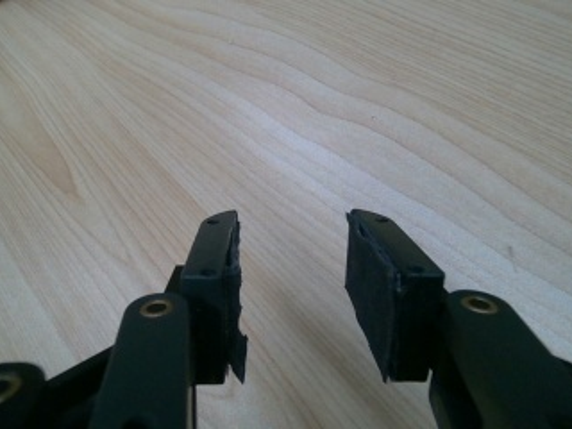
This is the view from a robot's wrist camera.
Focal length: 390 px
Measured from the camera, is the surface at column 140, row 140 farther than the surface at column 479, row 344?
yes
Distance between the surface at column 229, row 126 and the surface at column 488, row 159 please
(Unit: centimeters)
11.1
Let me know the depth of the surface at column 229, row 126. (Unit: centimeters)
18.2
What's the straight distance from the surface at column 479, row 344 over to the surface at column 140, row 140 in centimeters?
16.9
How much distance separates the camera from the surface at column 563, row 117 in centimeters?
16.5
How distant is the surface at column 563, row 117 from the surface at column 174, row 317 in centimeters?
17.4
